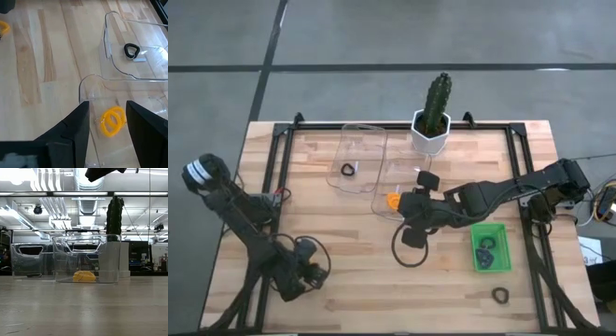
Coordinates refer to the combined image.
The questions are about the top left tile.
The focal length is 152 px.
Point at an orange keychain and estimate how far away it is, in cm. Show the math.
Location: (112, 120)
Edge pixels: (105, 111), (120, 130)
Size in pixels = √((120 - 105)² + (130 - 111)²) = 24 px
Actual size ≈ 5.3 cm
Depth = focal length · actual size / size in pixels = 152 · 5.3 / 24 = 33.6 cm
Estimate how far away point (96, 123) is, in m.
0.343
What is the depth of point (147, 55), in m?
0.465
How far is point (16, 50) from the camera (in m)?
0.372
